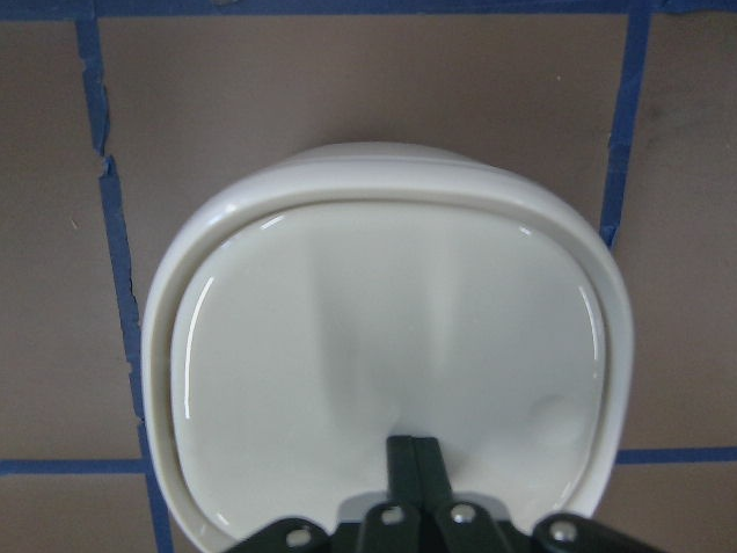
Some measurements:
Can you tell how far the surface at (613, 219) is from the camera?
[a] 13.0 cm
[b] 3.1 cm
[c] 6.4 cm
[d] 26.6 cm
d

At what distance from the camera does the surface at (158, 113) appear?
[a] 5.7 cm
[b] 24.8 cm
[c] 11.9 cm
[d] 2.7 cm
b

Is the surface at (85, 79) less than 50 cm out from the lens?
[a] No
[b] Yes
b

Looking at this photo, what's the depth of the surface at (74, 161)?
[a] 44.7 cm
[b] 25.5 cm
b

